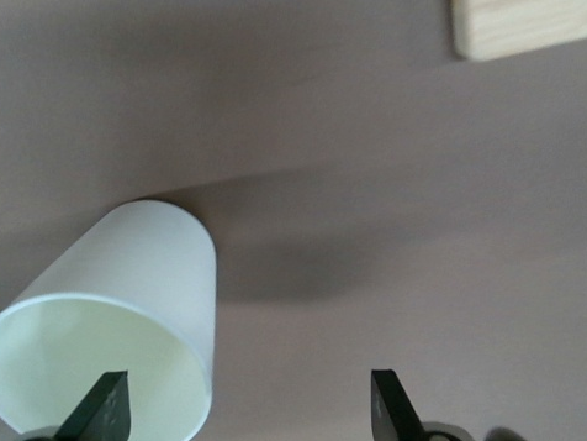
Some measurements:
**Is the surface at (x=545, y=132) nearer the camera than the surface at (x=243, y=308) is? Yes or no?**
Yes.

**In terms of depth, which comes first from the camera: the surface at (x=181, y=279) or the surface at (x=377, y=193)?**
The surface at (x=181, y=279).

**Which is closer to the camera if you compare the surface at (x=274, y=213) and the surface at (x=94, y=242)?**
The surface at (x=94, y=242).

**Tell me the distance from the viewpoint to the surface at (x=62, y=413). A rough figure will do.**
Around 0.17 m.

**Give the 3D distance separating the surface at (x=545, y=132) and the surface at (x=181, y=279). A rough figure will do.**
Around 0.16 m.

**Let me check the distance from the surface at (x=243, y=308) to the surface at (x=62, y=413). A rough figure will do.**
Around 0.09 m.

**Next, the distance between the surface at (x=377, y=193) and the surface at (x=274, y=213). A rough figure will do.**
Around 0.05 m.

